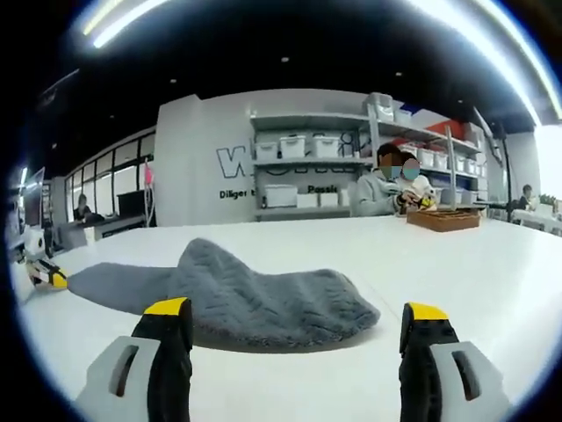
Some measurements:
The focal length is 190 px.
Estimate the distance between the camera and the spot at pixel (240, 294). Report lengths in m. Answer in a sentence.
The distance between the lens and the spot at pixel (240, 294) is 0.24 m.
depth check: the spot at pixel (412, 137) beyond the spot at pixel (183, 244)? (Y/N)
Y
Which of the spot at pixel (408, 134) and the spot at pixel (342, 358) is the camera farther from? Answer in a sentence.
Comparing the spot at pixel (408, 134) with the spot at pixel (342, 358), the object at greater depth is the spot at pixel (408, 134).
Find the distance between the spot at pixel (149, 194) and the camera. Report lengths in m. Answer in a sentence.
The picture puts the spot at pixel (149, 194) at a depth of 2.24 m.
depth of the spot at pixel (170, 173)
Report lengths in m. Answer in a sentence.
In this image, the depth of the spot at pixel (170, 173) is roughly 2.37 m.
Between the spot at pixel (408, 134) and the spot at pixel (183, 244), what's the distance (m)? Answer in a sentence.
Between the spot at pixel (408, 134) and the spot at pixel (183, 244), the distance is 3.11 m.
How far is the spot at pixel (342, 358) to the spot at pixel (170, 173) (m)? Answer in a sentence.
The distance from the spot at pixel (342, 358) to the spot at pixel (170, 173) is 3.06 m.
